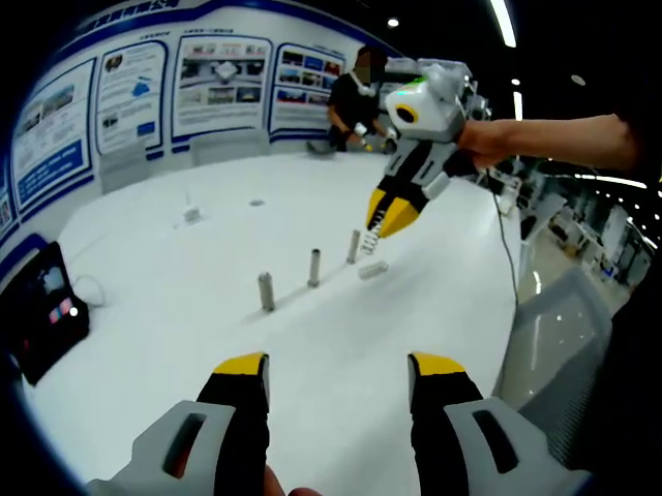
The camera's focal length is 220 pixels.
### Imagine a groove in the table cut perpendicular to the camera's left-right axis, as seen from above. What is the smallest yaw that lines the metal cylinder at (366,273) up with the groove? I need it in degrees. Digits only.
57

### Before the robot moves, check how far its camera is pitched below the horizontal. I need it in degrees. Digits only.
33

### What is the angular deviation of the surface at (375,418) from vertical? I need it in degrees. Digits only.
90

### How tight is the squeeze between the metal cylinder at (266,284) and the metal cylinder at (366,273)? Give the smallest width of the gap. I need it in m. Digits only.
0.139

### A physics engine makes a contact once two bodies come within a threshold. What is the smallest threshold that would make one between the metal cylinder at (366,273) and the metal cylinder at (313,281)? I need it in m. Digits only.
0.067

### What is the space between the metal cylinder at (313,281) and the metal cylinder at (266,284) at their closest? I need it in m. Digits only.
0.062

